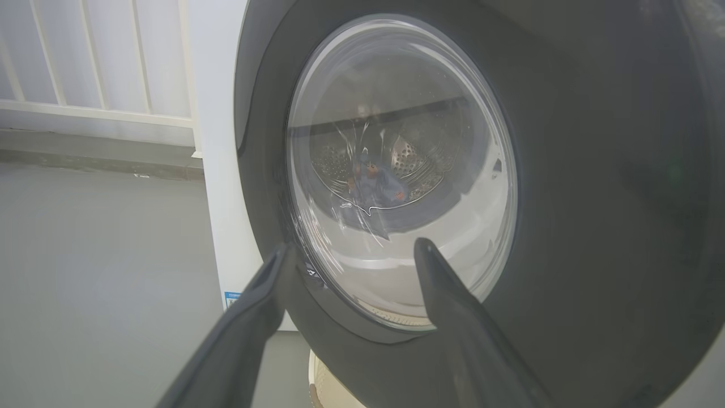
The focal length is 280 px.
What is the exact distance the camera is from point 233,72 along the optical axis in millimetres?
367

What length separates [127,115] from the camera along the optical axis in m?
1.160

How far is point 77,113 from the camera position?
1140mm

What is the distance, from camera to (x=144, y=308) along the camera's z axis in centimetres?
64.9

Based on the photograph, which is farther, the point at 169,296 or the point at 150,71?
the point at 150,71

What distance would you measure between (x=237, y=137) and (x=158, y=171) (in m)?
1.058

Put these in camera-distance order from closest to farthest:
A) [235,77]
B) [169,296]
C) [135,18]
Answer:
[235,77] → [169,296] → [135,18]

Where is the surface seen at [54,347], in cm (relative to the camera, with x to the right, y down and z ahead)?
(-63.2, 26.5, 53.3)

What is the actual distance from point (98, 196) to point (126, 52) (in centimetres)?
58.8

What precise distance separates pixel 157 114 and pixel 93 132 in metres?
0.406

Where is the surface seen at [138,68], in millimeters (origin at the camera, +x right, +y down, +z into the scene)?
(-912, -615, 1089)

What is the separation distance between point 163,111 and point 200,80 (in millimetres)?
1073

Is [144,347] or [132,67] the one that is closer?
[144,347]

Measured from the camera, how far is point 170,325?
62.4cm

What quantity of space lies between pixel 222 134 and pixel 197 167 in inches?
35.64

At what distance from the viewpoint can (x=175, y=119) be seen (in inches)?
46.65

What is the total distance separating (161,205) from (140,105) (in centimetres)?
50.3

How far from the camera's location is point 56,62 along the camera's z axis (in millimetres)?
1054

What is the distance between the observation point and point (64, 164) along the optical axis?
114.1 centimetres

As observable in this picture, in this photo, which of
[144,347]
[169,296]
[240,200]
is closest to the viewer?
[240,200]

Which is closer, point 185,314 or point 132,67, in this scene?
point 185,314

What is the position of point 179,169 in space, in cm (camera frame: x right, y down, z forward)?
(-79.0, -21.4, 118.4)

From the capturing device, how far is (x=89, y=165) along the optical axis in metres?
1.155
